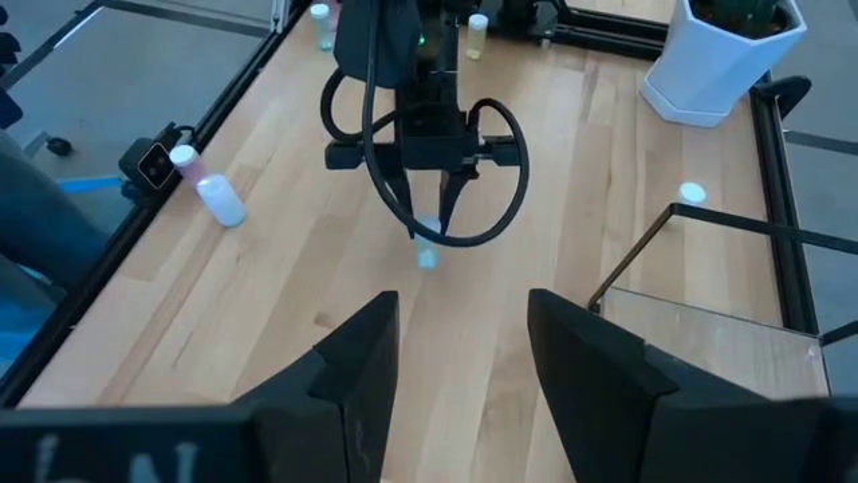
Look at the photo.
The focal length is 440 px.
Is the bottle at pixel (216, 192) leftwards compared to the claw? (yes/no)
Yes.
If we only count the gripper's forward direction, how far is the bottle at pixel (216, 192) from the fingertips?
14.2 in.
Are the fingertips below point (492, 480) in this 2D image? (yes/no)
No.
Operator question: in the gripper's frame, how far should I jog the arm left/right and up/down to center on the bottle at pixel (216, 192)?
Left 9.4 in; down 2.4 in.
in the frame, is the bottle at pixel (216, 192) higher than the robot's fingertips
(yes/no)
Yes.
